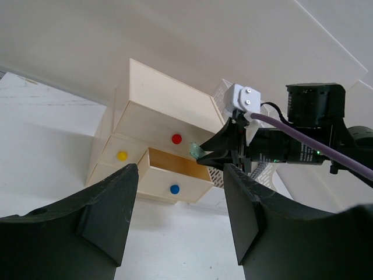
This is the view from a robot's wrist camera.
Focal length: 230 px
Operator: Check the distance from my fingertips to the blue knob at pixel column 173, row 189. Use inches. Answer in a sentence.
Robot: Measured at the fingertips, my distance to the blue knob at pixel column 173, row 189 is 12.3 in.
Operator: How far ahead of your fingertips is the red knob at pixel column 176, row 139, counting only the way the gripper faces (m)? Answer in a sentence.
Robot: The remaining forward travel before the fingers are even with the red knob at pixel column 176, row 139 is 0.197 m.
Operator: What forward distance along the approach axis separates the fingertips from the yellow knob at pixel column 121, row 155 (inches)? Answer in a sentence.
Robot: The gripper's remaining advance to be level with the yellow knob at pixel column 121, row 155 is 6.9 in.
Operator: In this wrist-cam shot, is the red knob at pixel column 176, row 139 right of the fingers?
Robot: no
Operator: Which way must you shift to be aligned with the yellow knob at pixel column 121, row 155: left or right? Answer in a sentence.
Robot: In this image, the yellow knob at pixel column 121, row 155 sits on the gripper's left.
